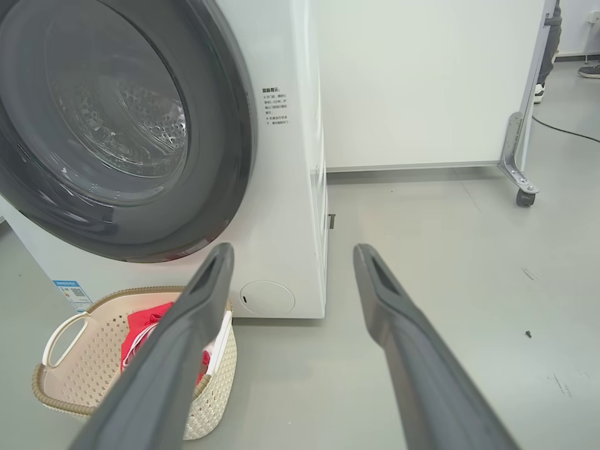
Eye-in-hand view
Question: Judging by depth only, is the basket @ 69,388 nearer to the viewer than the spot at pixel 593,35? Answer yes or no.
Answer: Yes.

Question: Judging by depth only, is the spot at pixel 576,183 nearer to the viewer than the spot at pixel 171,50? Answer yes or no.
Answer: No.

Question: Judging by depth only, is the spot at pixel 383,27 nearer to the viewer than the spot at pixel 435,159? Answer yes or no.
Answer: Yes.

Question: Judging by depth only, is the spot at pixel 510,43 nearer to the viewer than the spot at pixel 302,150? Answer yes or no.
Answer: No.

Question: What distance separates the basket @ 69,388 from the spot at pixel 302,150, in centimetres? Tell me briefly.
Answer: Just about 53.6 cm.

